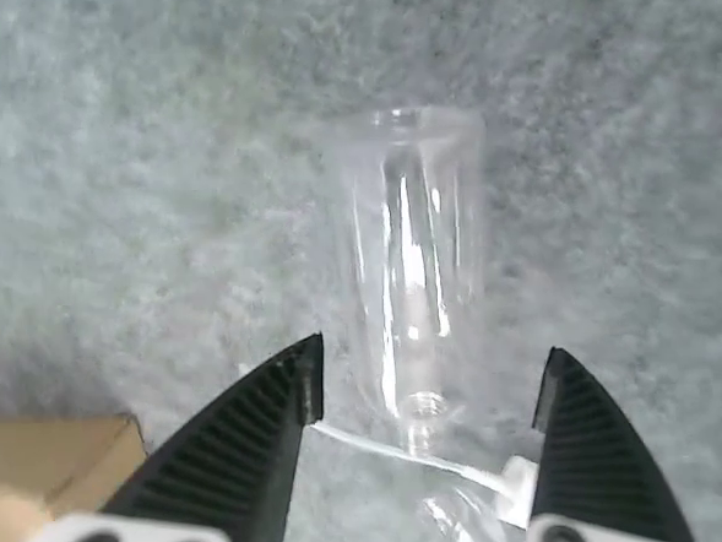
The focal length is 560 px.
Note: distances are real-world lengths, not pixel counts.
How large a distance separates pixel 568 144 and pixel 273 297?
0.368ft

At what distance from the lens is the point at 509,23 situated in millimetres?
146

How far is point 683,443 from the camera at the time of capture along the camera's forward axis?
7.50 inches

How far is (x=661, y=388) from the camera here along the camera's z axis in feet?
0.602

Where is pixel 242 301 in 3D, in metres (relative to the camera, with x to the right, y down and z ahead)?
(-0.044, 0.011, 0.209)

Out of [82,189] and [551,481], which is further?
[82,189]

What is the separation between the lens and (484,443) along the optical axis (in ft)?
0.698

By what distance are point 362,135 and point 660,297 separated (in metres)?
0.104

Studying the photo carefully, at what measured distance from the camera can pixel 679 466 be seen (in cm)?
19.5

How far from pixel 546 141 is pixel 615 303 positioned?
5.7 cm

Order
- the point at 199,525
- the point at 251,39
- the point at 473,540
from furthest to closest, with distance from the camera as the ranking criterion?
1. the point at 473,540
2. the point at 251,39
3. the point at 199,525

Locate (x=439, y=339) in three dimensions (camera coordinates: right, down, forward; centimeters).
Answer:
(2.8, 2.4, 19.6)

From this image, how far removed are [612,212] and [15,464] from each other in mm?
220

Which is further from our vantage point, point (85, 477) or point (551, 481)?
point (85, 477)

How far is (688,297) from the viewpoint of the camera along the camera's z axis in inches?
6.63

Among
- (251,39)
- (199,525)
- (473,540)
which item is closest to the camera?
(199,525)

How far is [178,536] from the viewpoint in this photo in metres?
0.073

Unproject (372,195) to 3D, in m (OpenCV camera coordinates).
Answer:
(0.004, -0.024, 0.177)

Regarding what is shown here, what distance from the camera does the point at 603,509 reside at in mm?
81

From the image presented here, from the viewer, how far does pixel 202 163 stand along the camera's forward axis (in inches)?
7.31

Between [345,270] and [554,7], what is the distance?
100mm
